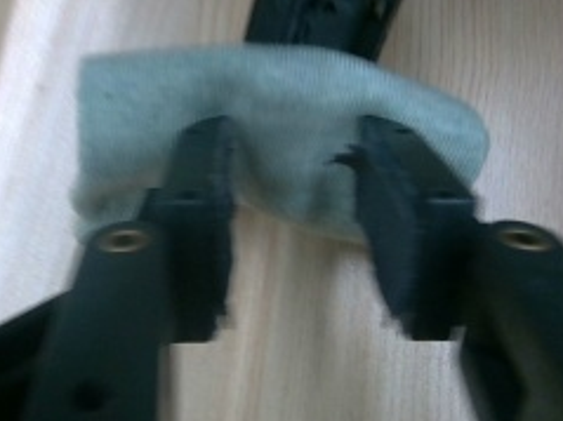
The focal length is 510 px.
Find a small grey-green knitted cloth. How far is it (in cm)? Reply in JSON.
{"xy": [295, 92], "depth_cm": 8.9}
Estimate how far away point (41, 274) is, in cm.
14.0
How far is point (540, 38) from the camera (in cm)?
15.2
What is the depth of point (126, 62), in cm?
8.6
